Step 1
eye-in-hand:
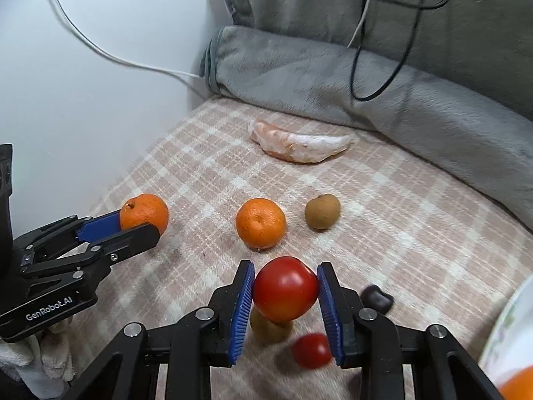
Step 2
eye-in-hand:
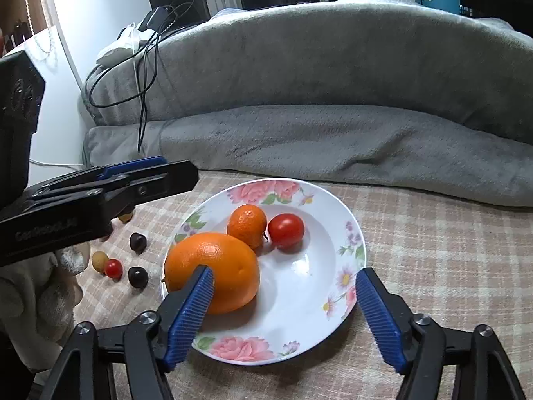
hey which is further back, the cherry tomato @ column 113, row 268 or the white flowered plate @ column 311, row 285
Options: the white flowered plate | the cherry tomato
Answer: the cherry tomato
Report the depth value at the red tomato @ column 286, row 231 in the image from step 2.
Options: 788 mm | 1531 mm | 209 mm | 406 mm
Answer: 209 mm
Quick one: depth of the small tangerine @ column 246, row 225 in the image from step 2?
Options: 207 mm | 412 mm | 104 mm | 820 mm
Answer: 207 mm
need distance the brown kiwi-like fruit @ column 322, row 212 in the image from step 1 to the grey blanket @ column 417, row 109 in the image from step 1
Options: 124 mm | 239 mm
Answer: 124 mm
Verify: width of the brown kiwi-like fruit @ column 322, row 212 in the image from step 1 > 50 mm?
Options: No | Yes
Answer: No
